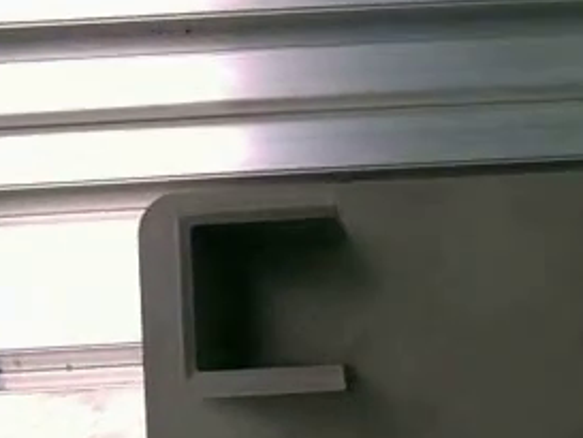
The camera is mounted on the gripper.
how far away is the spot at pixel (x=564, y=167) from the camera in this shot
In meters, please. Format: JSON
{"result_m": 0.208}
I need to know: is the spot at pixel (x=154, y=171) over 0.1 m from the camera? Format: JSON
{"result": true}
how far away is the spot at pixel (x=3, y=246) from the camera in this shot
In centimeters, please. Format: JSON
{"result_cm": 21.4}
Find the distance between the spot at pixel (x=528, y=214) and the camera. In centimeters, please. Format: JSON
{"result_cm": 19.9}
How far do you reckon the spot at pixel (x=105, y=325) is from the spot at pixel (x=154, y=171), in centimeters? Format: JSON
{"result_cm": 3.9}
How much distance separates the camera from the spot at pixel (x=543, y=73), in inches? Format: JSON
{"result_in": 8.3}
